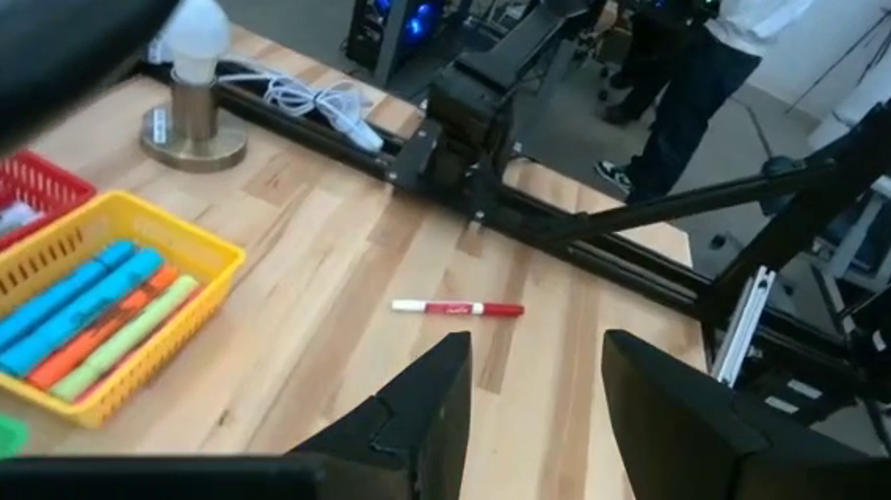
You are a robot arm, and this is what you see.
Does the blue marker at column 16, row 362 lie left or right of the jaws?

left

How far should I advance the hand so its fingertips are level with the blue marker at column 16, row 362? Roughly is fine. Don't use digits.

seventeen centimetres

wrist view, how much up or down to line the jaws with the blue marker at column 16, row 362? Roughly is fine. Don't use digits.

down by ten centimetres

